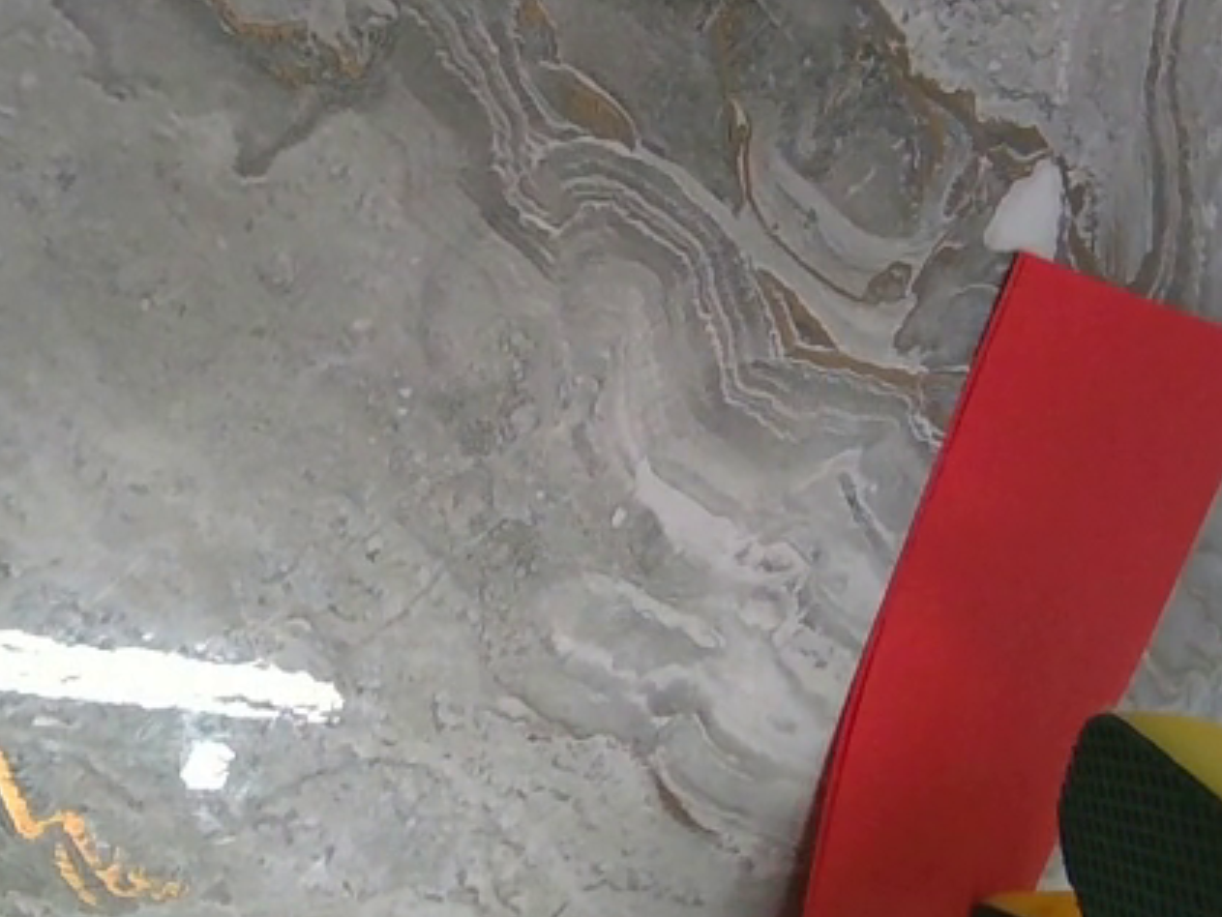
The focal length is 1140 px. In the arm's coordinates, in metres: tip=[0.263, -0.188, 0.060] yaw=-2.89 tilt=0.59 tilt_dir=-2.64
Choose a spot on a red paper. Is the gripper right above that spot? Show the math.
Red paper: pixel (1107, 404)
Going straight down, the gripper lands at: (282, 543)
Gap right in the picture ≈ 0.166 m
Gap up in the picture ≈ -0.016 m (as if seen from straight overhead; perspective puts the point's pixel above the landing spot)
Picture right, in the arm's axes = (cos(yaw), sin(yaw)) = (cos(-2.89), sin(-2.89)) = (-0.969, -0.249)
Picture up, in the arm's axes = (-sin(yaw), cos(yaw)) = (0.249, -0.969)
Move = gap right × picture right + gap up × picture up = 0.166 × (-0.969, -0.249) + (-0.016) × (0.249, -0.969) = (-0.165, -0.026) m
Goal = tip + move = (0.263, -0.188) + (-0.165, -0.026) = (0.098, -0.214) m
Distance to move = √((-0.165)² + (-0.026)²) = 0.167 m
Lined up (within 0.02 m)? 0.167 ≥ 0.02, so no
